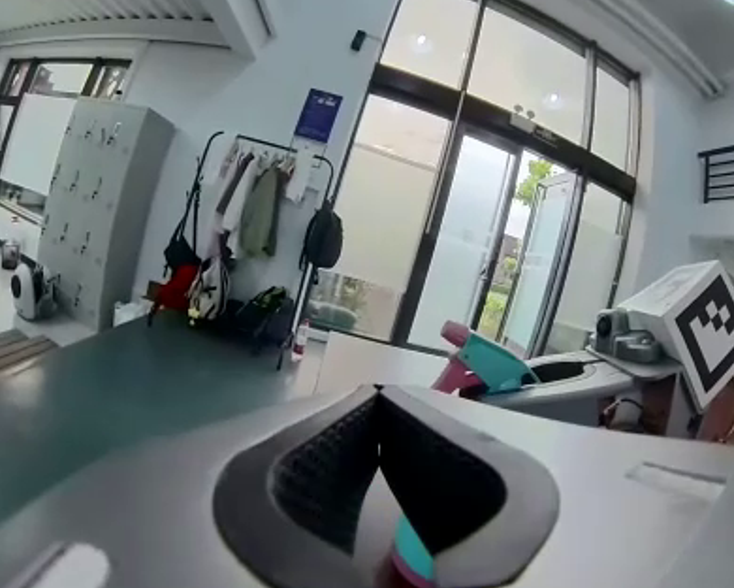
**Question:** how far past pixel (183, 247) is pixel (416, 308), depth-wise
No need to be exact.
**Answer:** Pixel (416, 308) is farther by 77 cm.

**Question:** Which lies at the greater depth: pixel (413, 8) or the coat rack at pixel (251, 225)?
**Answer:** It's pixel (413, 8).

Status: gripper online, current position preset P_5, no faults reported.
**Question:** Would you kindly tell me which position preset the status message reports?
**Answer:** P_5

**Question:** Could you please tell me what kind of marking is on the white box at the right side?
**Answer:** A black-and-white square fiducial marker

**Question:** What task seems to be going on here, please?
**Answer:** Possibly handling a spray bottle with a gripper

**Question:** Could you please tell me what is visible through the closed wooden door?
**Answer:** The door is glass and open, showing greenery

